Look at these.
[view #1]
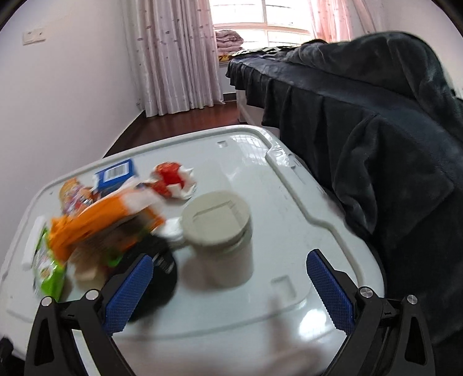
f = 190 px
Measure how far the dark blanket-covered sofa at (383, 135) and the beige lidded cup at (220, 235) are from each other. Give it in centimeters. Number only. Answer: 18.8
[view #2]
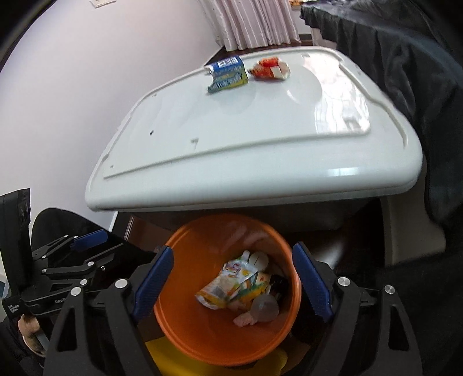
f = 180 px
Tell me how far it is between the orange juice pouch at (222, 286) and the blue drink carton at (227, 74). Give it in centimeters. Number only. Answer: 47.6
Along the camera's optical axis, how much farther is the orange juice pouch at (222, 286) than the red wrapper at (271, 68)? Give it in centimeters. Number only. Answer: 15.5
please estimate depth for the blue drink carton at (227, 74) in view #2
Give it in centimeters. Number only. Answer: 28.2
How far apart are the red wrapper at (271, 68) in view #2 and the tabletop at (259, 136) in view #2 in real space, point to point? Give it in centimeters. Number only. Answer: 16.7
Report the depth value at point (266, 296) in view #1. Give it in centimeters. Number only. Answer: 14.7
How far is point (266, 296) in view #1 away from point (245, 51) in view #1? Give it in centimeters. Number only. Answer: 118.2
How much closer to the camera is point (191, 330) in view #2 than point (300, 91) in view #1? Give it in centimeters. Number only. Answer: 4.5
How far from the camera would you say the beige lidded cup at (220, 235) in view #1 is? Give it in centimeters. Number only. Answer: 11.3
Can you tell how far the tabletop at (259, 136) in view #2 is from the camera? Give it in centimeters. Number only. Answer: 21.5
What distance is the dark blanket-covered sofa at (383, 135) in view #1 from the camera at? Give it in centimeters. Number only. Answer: 14.6
